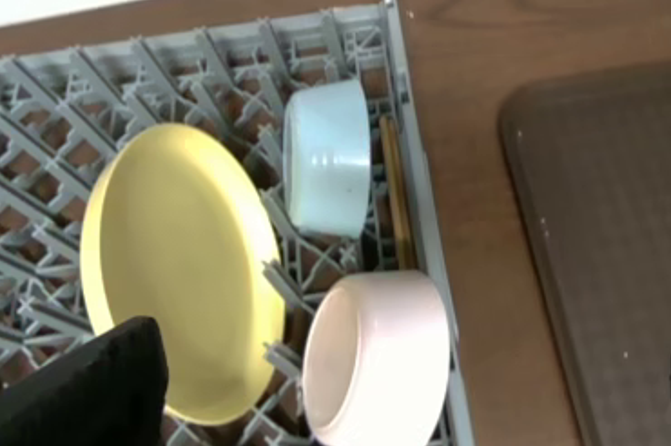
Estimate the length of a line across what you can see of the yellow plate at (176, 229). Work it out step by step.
Actual size ≈ 17.9 cm
Opposite edges: (163, 126), (198, 423)
Size in the image = √((198 - 163)² + (423 - 126)²) = 299 px
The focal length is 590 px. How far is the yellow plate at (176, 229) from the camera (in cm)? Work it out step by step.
Distance = focal length · actual size / size in the image = 590 · 17.9 / 299 = 35.3 cm
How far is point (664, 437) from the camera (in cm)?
40.6
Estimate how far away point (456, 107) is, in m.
0.548
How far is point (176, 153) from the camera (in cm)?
39.3
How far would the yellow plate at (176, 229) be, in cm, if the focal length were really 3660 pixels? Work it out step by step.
Distance = focal length · actual size / size in the image = 3660 · 17.9 / 299 = 219.1 cm
